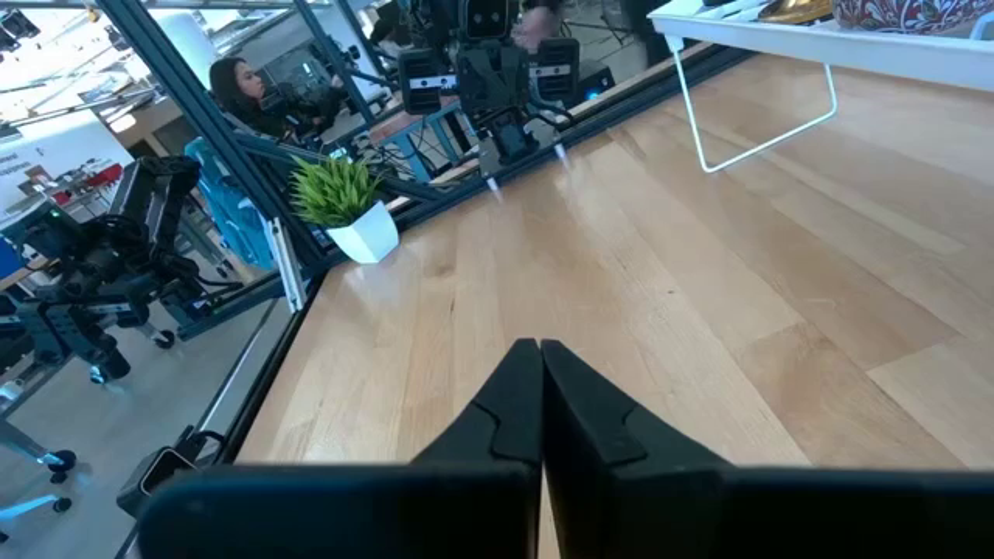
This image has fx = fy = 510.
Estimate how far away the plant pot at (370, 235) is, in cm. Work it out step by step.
Actual size ≈ 8.1 cm
Edge pixels: (343, 251), (393, 223)
Size in the image = sqrt((393 - 343)^2 + (251 - 223)^2) = 57 px
Depth = focal length * actual size / size in the image = 510 * 8.1 / 57 = 72.5 cm
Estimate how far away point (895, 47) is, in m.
0.176
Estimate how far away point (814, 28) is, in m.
0.226
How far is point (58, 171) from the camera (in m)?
3.428
